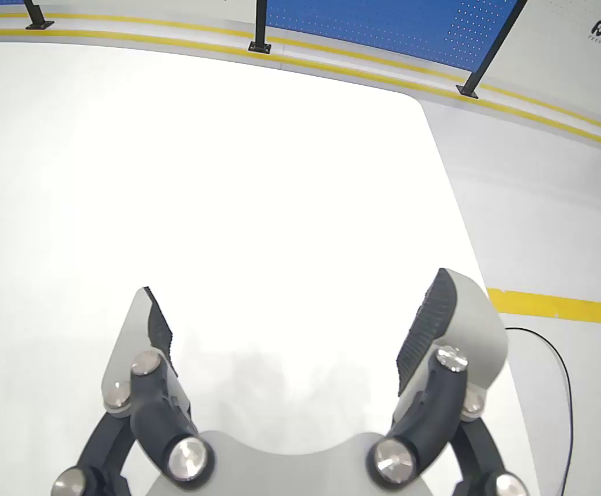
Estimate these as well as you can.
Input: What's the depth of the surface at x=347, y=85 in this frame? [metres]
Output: 0.422 metres
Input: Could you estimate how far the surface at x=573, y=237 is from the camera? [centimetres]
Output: 133.0 centimetres
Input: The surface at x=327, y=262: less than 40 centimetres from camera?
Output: Yes
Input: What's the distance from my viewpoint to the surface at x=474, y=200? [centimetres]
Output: 136.8 centimetres
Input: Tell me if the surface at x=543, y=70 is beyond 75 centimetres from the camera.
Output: Yes
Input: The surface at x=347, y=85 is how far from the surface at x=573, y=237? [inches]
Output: 62.4 inches
